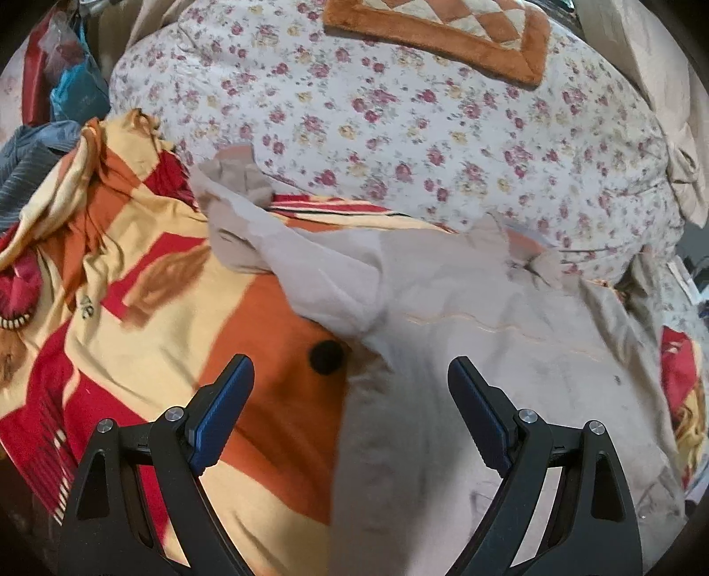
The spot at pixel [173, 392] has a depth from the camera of 15.5 centimeters.
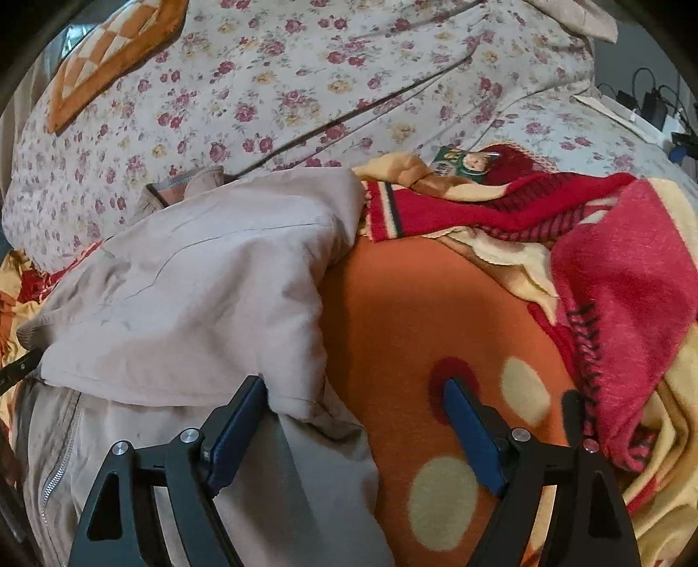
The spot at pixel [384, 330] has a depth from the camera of 13.9 centimeters.
